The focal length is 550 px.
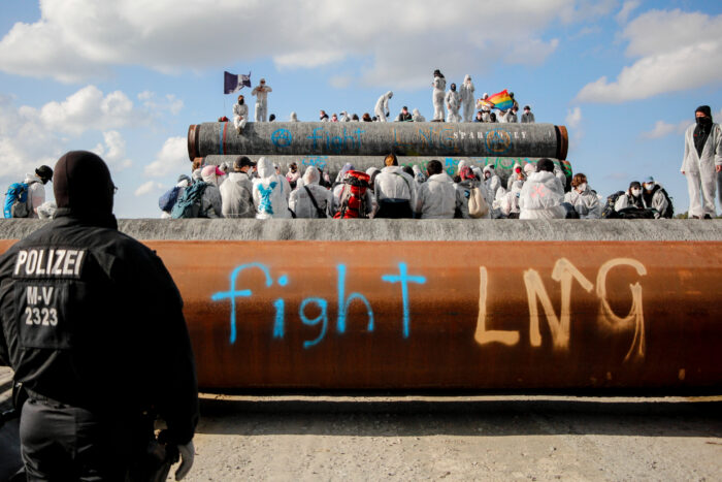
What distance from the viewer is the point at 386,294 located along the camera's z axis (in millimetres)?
3635

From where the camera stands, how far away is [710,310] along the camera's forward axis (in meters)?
3.63

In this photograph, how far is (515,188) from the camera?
11.0 meters

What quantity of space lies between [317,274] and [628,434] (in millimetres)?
2250

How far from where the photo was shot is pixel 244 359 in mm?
3676

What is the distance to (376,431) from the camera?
3.51 m

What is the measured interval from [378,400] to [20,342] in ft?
8.46

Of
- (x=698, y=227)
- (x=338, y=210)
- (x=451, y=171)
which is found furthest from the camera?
(x=451, y=171)

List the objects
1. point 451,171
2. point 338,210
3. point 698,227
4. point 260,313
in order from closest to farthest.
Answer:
point 260,313 < point 698,227 < point 338,210 < point 451,171

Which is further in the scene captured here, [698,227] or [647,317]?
[698,227]

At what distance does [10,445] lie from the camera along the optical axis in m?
2.00

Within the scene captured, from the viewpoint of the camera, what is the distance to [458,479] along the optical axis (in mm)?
2879

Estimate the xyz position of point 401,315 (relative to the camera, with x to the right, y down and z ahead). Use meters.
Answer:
(0.27, 0.49, 3.62)

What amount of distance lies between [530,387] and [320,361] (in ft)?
4.70

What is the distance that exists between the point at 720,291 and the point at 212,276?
11.1 ft

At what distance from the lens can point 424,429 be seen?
140 inches

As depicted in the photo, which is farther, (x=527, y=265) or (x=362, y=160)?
(x=362, y=160)

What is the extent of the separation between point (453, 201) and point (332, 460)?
374cm

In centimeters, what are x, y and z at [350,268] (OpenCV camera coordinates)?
(-7, 19, 371)

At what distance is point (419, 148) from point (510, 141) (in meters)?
2.22

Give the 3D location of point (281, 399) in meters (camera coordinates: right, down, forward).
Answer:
(-0.57, 1.14, 3.96)

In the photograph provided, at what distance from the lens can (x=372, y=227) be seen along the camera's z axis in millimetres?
4508

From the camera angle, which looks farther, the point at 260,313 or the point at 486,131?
the point at 486,131
